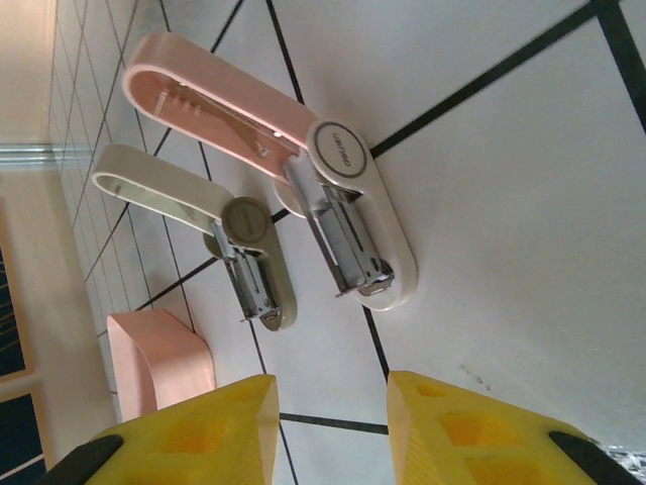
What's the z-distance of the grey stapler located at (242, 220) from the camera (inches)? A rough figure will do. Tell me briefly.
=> 7 inches, roughly.
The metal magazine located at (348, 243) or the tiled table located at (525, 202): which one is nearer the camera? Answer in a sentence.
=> The tiled table is closer.
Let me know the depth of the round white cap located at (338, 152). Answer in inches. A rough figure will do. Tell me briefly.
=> 5 inches, roughly.
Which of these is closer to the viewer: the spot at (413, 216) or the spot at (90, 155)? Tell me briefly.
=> The spot at (413, 216), by the look of it.
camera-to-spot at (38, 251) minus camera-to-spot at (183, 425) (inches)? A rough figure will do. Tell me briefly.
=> 27 inches behind.
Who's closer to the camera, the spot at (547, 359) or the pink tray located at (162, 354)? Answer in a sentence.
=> I'd say the spot at (547, 359).
